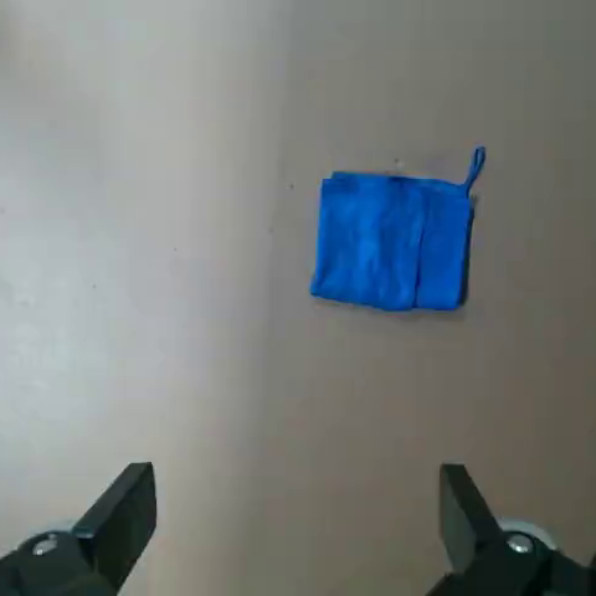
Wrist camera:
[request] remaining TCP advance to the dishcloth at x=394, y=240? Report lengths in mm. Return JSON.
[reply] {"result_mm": 409}
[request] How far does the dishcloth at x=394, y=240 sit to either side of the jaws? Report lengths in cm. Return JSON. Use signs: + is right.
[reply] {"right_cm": 8.4}
